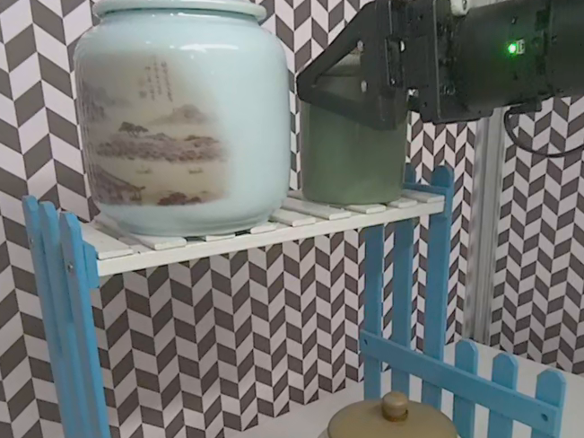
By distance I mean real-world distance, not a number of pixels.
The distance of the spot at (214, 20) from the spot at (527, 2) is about 18.3 cm.
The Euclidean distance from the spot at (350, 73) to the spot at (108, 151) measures 17.4 cm.
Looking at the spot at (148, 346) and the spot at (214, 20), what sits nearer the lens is the spot at (214, 20).
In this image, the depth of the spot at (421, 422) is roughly 44.9 cm.
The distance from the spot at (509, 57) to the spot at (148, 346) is 42.6 cm.
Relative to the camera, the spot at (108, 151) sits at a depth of 33.5 cm.
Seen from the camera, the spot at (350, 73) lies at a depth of 42.3 cm.
